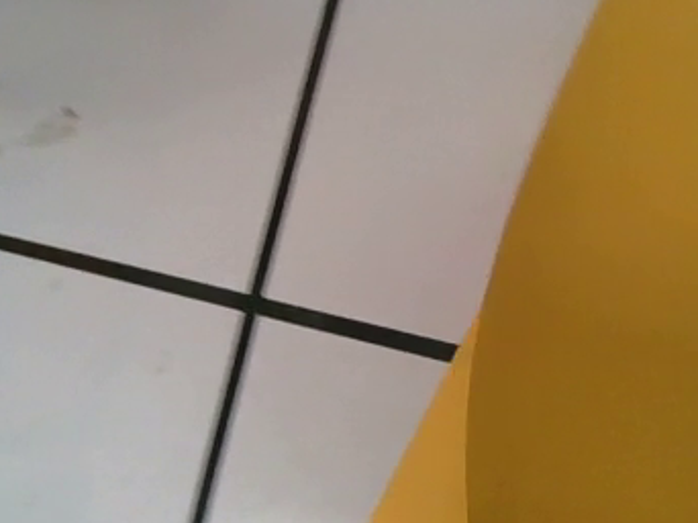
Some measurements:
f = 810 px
Camera distance of the surface at (66, 336)? Roughly is fine. Answer in a sentence. From where the picture was taken, the surface at (66, 336) is about 198 millimeters away.
Camera distance of the surface at (205, 33)? Roughly is fine. Answer in a sentence. From where the picture was taken, the surface at (205, 33) is about 197 millimeters away.
Camera distance of the surface at (333, 362)? Roughly is fine. Answer in a sentence. From where the picture was taken, the surface at (333, 362) is about 172 millimeters away.
Camera distance of the surface at (88, 41)? Roughly is fine. Answer in a sentence. From where the picture was taken, the surface at (88, 41) is about 210 millimeters away.
Camera distance of the surface at (119, 191)? Roughly is fine. Answer in a sentence. From where the picture was taken, the surface at (119, 191) is about 199 millimeters away.
Camera distance of the surface at (17, 158)? Roughly is fine. Answer in a sentence. From where the picture was taken, the surface at (17, 158) is about 212 millimeters away.
Camera-to-surface at (41, 509) range? Roughly is fine. Answer in a sentence. The camera's distance to the surface at (41, 509) comes out to 193 millimeters.
how far apart the surface at (88, 41) and the surface at (333, 362)
Roughly is fine. Answer in a sentence. The surface at (333, 362) lies at a distance from the surface at (88, 41) of about 104 millimeters.
